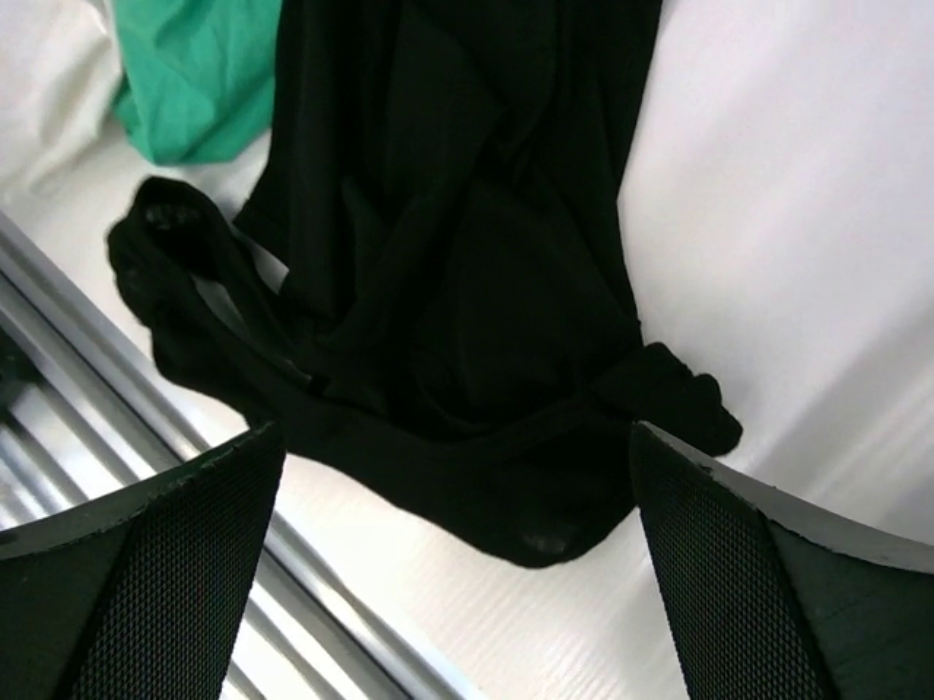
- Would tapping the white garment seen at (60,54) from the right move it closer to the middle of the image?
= no
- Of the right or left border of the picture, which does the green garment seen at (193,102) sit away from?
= right
